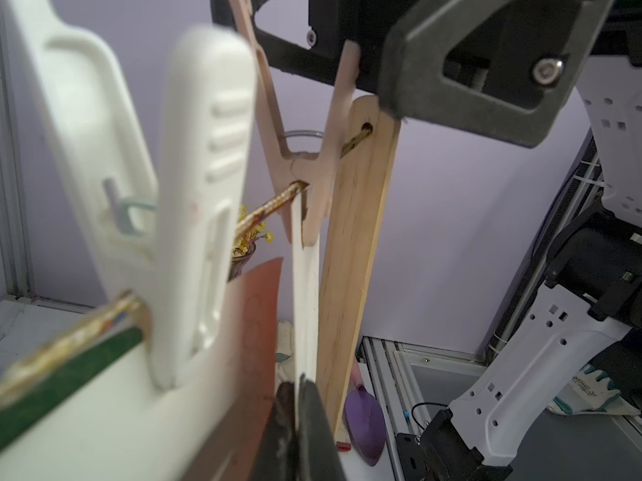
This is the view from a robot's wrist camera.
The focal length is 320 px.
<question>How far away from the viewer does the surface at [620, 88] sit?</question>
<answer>The surface at [620, 88] sits about 22.3 cm away.</answer>
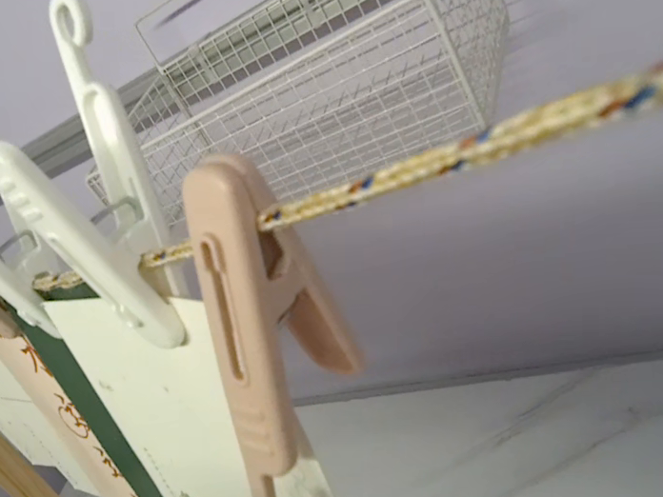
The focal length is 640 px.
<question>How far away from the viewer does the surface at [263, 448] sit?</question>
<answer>The surface at [263, 448] sits about 12.4 cm away.</answer>
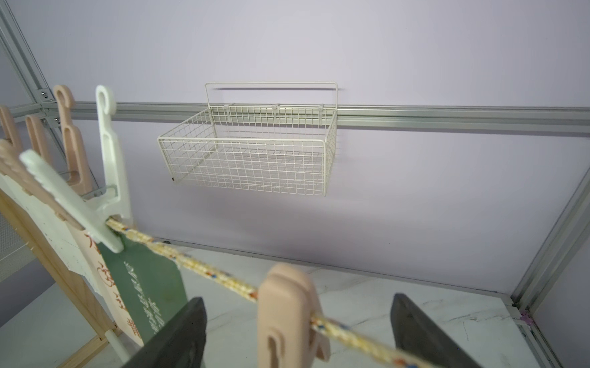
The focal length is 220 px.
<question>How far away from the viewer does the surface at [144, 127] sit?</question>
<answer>The surface at [144, 127] sits about 55.1 cm away.</answer>
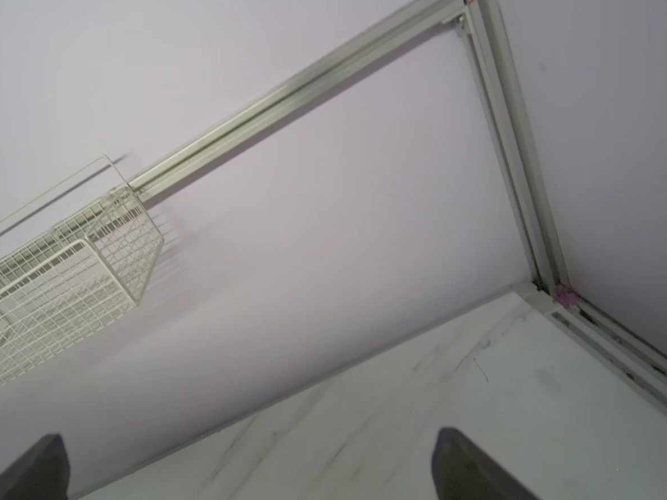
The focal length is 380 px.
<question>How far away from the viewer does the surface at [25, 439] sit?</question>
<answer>The surface at [25, 439] sits about 55.6 cm away.</answer>
